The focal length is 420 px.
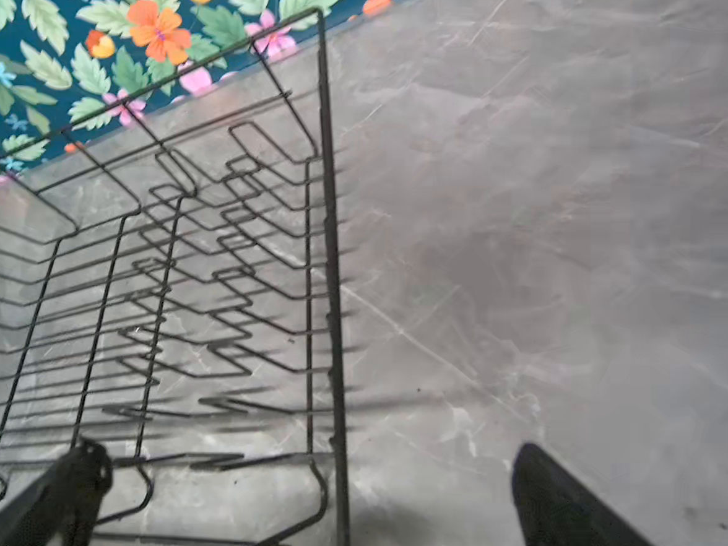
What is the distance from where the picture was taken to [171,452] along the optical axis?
0.330 meters

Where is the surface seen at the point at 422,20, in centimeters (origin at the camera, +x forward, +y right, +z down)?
(41.4, 5.8, -24.1)

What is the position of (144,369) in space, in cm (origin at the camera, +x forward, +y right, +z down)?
(36.7, -20.2, 8.3)

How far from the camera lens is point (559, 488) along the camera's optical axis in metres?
0.087

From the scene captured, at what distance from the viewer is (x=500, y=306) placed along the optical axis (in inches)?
11.59

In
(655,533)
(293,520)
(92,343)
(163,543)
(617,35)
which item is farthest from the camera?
(92,343)

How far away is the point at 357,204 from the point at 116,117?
441mm

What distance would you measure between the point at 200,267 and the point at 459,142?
0.256 metres

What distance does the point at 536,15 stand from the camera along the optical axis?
1.217 ft

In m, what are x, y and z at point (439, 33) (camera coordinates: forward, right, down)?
(0.399, 0.072, -0.219)

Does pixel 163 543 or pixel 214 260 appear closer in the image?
pixel 163 543

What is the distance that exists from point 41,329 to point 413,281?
1.391 ft

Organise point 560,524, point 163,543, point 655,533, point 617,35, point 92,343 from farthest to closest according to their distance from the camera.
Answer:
1. point 92,343
2. point 617,35
3. point 163,543
4. point 655,533
5. point 560,524

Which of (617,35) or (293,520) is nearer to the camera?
(293,520)

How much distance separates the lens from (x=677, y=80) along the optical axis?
313mm

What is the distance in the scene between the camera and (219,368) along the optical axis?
0.342 metres

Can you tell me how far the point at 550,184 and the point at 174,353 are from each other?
1.082 feet

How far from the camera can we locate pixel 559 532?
0.087 meters

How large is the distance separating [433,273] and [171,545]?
0.875ft

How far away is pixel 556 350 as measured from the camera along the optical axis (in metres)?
0.276

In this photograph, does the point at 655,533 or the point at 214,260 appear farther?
the point at 214,260

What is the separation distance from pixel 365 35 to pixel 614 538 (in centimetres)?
45.5

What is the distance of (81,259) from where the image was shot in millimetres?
455
